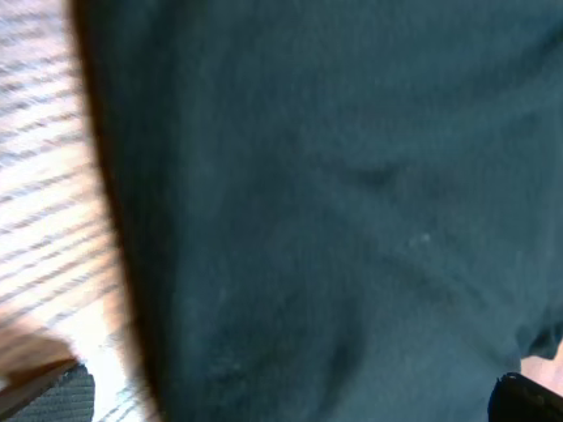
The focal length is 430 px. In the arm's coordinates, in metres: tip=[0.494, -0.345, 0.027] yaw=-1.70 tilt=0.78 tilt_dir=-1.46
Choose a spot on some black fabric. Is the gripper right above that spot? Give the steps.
Black fabric: pixel (336, 136)
Spot straight below the gripper: (222, 342)
Error right in the picture ≈ 0.037 m
Error up in the picture ≈ 0.052 m
Picture right, in the arm's axes = (cos(yaw), sin(yaw)) = (cos(-1.70), sin(-1.70)) = (-0.129, -0.992)
Picture up, in the arm's axes = (-sin(yaw), cos(yaw)) = (0.992, -0.129)
Move = error right · picture right + error up · picture up = 0.037 · (-0.129, -0.992) + 0.052 · (0.992, -0.129) = (0.047, -0.043) m
New position = tip + move = (0.494, -0.345) + (0.047, -0.043) = (0.541, -0.388) m
Distance to move = √(0.047² + (-0.043)²) = 0.064 m
Lined up (within 0.02 m)? 0.064 ≥ 0.02, so no
